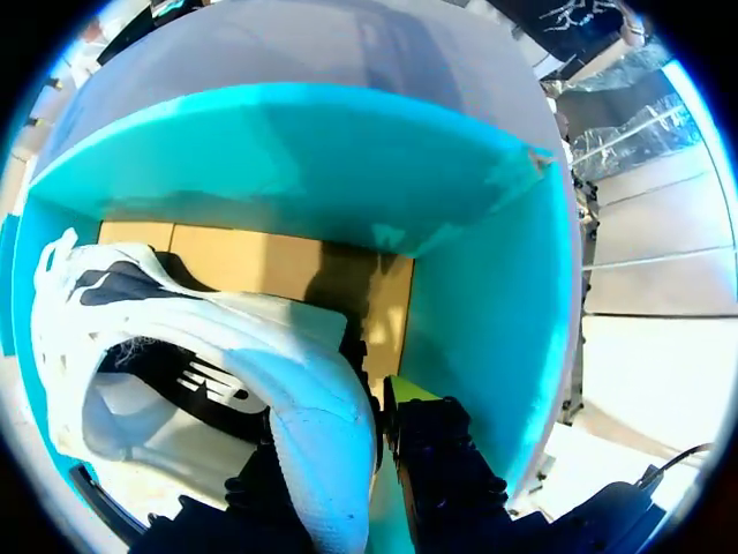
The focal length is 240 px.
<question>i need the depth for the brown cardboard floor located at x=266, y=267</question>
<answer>Close to 17.3 cm.</answer>
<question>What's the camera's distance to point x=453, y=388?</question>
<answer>Close to 9.7 cm.</answer>
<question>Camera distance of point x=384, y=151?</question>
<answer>6.4 cm from the camera.</answer>
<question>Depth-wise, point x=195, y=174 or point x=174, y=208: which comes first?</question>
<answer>That's point x=195, y=174.</answer>
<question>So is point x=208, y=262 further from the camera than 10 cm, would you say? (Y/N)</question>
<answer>Y</answer>
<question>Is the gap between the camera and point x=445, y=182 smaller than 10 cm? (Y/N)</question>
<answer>Y</answer>
